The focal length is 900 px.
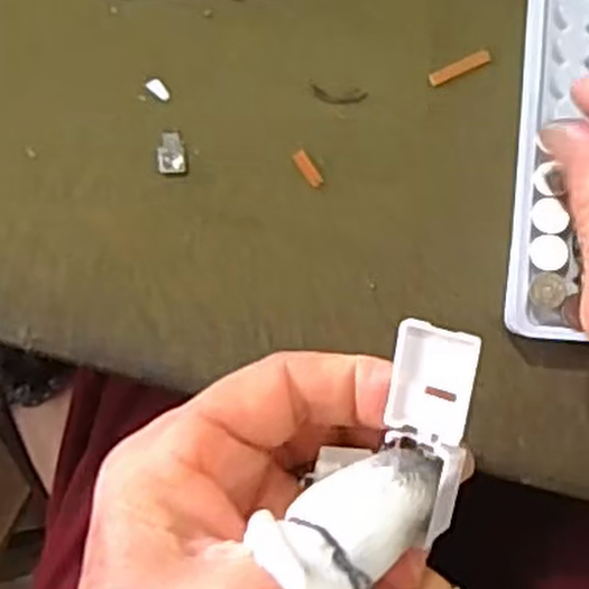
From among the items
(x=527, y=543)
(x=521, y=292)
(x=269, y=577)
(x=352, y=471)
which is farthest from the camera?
(x=527, y=543)

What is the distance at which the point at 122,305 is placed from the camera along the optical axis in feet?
0.912

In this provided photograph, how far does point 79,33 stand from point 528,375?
0.176 meters

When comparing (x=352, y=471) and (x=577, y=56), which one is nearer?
(x=352, y=471)

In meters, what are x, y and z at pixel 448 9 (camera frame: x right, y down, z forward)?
(0.051, -0.094, 0.290)

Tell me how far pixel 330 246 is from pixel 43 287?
8.7 centimetres

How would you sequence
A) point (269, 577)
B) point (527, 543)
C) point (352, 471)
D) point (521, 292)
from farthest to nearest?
point (527, 543) > point (521, 292) > point (352, 471) > point (269, 577)

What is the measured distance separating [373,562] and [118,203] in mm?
141

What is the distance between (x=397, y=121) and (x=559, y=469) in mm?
124

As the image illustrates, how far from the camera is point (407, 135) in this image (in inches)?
11.24

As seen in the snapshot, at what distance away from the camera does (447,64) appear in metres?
0.286

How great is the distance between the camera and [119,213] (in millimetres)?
280

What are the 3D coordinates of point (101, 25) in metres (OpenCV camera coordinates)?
(-0.058, -0.083, 0.285)

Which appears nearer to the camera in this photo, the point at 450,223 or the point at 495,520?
the point at 450,223

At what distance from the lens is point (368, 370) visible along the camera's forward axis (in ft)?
0.719

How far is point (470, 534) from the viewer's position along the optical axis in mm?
393

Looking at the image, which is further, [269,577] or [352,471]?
[352,471]

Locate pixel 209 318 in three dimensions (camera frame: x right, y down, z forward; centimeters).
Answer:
(-2.5, 0.7, 27.9)

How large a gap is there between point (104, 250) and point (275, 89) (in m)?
0.073

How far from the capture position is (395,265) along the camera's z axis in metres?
0.283

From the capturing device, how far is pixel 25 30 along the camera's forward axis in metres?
0.284

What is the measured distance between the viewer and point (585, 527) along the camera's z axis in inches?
15.70

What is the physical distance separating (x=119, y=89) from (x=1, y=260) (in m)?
0.063
